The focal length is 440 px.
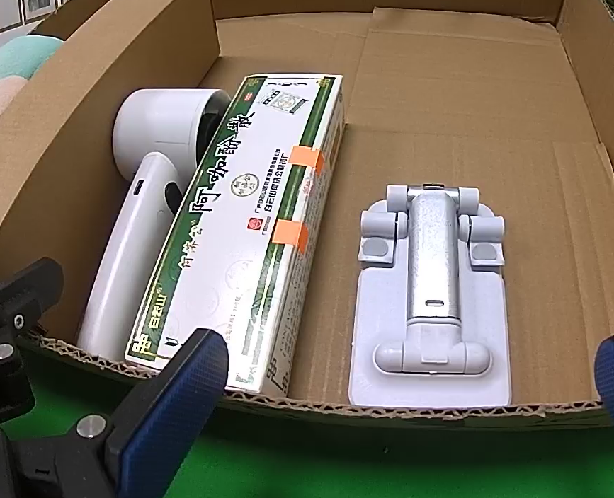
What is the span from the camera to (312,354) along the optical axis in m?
0.206

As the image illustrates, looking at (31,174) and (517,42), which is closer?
(31,174)

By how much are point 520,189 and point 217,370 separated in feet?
0.665

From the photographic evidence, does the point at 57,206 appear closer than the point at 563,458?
No

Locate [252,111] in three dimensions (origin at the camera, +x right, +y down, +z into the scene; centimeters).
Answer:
(-3.6, -8.4, 26.1)

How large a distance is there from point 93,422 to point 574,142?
0.297 m

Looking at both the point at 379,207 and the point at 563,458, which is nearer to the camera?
the point at 563,458

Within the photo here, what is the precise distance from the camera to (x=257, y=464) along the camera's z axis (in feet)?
0.561

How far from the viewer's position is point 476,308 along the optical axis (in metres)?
0.191

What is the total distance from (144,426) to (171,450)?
1.2cm

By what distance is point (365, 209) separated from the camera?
0.795ft

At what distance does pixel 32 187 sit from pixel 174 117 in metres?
0.092

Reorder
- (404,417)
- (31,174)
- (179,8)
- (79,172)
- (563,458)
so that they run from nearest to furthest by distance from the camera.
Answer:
(404,417) < (563,458) < (31,174) < (79,172) < (179,8)

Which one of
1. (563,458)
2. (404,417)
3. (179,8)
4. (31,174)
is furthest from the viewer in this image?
(179,8)

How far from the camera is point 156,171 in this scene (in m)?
0.238

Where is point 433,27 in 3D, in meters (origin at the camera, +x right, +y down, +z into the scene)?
(0.103, -0.191, 0.328)

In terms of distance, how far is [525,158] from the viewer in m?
0.244

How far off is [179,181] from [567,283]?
0.225 metres

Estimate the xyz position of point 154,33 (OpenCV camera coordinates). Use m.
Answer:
(-0.111, -0.140, 0.260)

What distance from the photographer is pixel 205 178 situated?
9.39 inches

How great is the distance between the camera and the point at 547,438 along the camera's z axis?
6.20 inches

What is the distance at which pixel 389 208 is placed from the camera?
0.748ft

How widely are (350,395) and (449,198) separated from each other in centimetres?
11.0
